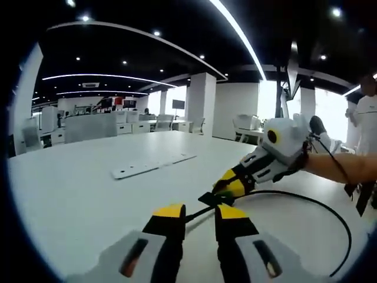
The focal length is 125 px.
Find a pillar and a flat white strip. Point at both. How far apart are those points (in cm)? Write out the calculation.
Pillar: pixel (200, 103), depth ≈ 420.9 cm
Flat white strip: pixel (153, 165), depth ≈ 33.6 cm
Gap in the image plane ≈ 152.4 cm
Depth gap = 420.9 - 33.6 = 387.3 cm
Total distance = √(gap in the image plane² + depth gap²) = √(152.4² + 387.3²) = 416.2 cm
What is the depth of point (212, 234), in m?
0.133
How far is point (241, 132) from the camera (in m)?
2.185
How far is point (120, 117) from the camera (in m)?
2.002
